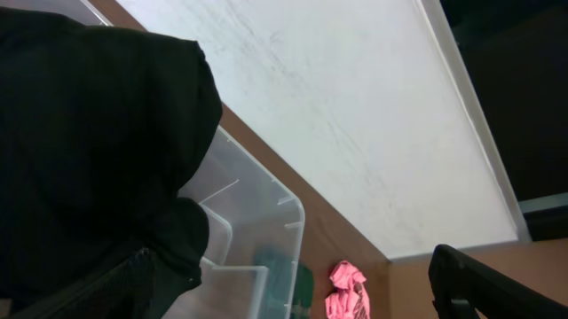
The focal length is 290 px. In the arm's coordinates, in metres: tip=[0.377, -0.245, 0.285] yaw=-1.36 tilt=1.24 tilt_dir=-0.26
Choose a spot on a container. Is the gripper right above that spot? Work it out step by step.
Container: pixel (253, 208)
Going straight down, the gripper lands at: (14, 303)
Offset right in the picture: about 0.206 m
Offset up in the picture: about 0.136 m
Picture right, in the arm's axes = (cos(yaw), sin(yaw)) = (cos(-1.36), sin(-1.36)) = (0.209, -0.978)
Picture up, in the arm's axes = (-sin(yaw), cos(yaw)) = (0.978, 0.209)
Move = offset right * picture right + offset up * picture up = 0.206 * (0.209, -0.978) + 0.136 * (0.978, 0.209) = (0.176, -0.173) m
Target = tip + move = (0.377, -0.245) + (0.176, -0.173) = (0.553, -0.418) m
Length of the move = sqrt(0.176^2 + (-0.173)^2) = 0.247 m
Lined up (within 0.02 m)? 0.247 >= 0.02, so no
